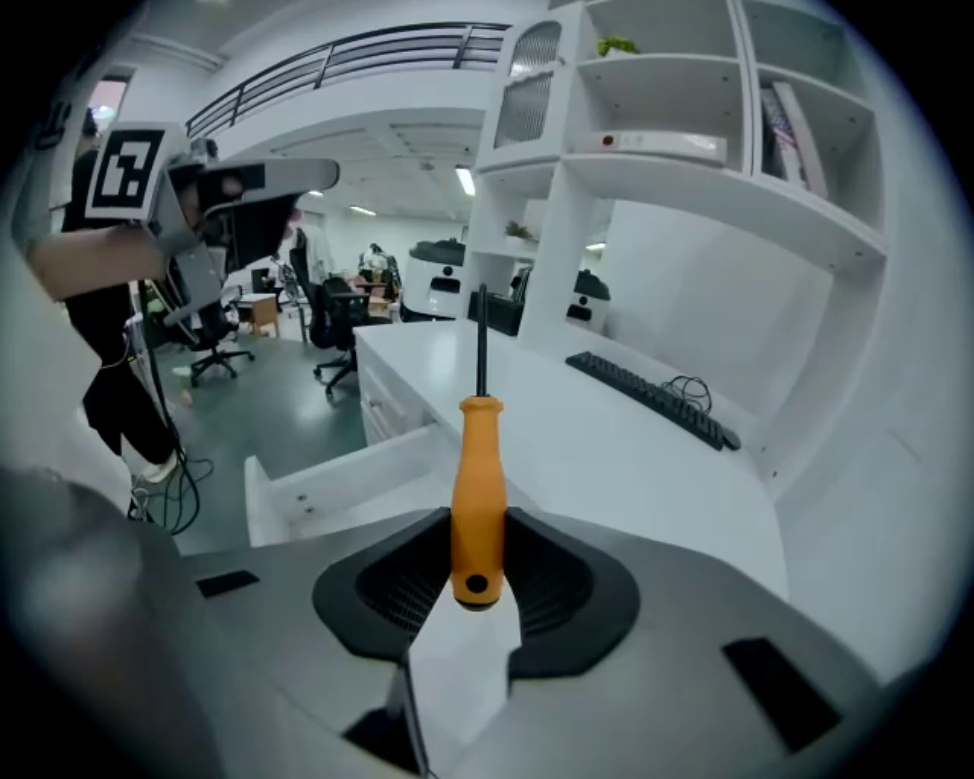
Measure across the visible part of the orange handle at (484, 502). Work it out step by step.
Physical size ≈ 2.4 cm
Opposite edges: (452, 501), (505, 504)
Size in pixels = √((505 - 452)² + (504 - 501)²) = 53 px
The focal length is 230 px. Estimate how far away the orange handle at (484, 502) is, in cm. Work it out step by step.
Depth = focal length · physical size / size in pixels = 230 · 2.4 / 53 = 10.4 cm
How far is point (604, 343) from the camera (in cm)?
68.9
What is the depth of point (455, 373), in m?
0.433
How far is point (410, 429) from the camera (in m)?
0.413
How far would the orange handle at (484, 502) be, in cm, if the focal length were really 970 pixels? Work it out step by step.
Depth = focal length · physical size / size in pixels = 970 · 2.4 / 53 = 43.9 cm
